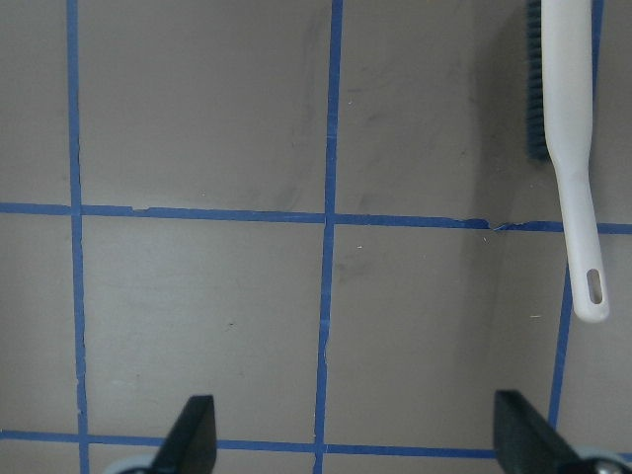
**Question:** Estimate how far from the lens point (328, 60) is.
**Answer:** 0.421 metres

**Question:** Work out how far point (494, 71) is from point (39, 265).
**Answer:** 0.475 metres

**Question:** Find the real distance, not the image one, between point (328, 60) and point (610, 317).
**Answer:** 0.374 metres

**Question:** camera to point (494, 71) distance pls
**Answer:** 0.421 metres

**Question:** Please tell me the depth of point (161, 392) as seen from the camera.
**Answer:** 0.469 metres

